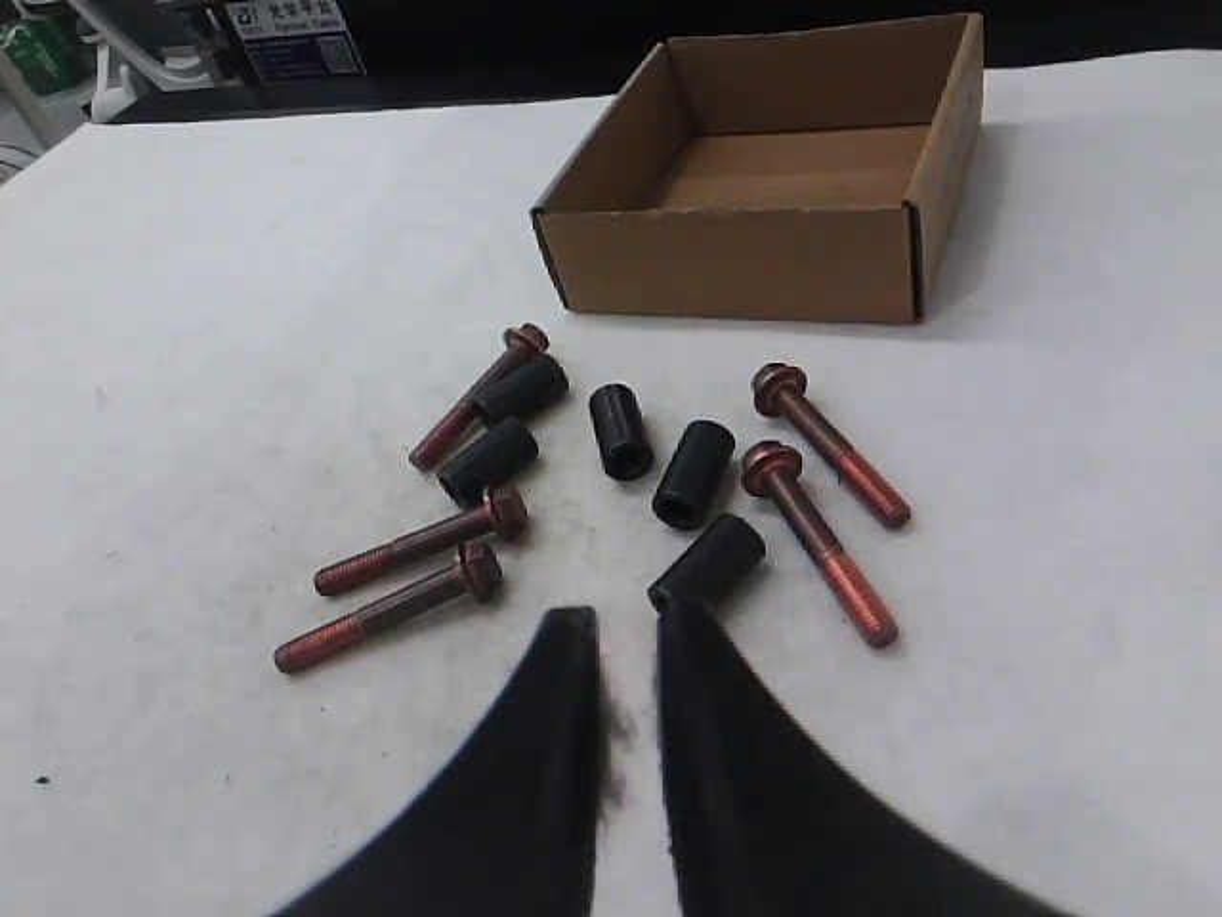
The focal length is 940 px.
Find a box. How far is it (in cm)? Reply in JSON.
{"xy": [766, 176], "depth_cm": 43.1}
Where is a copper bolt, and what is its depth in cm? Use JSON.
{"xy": [770, 463], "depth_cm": 28.4}
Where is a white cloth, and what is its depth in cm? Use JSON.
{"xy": [249, 304], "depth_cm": 45.7}
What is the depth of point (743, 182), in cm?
43.1
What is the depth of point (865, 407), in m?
0.31
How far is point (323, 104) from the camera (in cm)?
65.9
